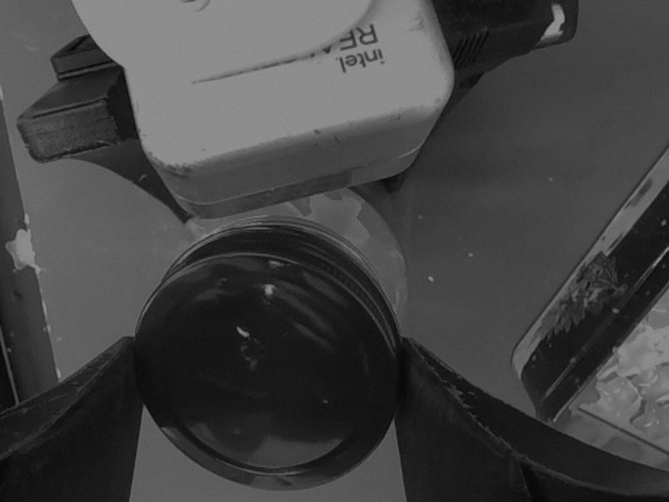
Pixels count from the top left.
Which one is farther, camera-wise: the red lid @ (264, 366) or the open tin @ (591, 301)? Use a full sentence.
Between the red lid @ (264, 366) and the open tin @ (591, 301), the greater distance from the camera belongs to the open tin.
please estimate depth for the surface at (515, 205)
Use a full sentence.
From the viewpoint of this photo, the surface at (515, 205) is 0.257 m away.
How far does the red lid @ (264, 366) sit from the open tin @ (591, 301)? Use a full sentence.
The real-world distance between the open tin @ (591, 301) and the red lid @ (264, 366) is approximately 0.165 m.
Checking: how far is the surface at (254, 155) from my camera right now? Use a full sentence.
The range from the camera to the surface at (254, 155) is 0.117 m.
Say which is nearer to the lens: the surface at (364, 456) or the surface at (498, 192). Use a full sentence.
In the depth comparison of the surface at (364, 456) and the surface at (498, 192), the closer one is the surface at (364, 456).
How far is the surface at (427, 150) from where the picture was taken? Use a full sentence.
The surface at (427, 150) has a depth from the camera of 0.250 m.
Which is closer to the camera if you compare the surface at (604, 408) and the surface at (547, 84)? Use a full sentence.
In this photo, of the surface at (604, 408) and the surface at (547, 84), the one closer to the camera is the surface at (547, 84).
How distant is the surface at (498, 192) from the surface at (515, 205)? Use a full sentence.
The straight-line distance between the surface at (515, 205) and the surface at (498, 192) is 0.010 m.
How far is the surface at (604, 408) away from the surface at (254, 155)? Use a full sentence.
Going straight from the surface at (604, 408) to the surface at (254, 155) covers 0.235 m.
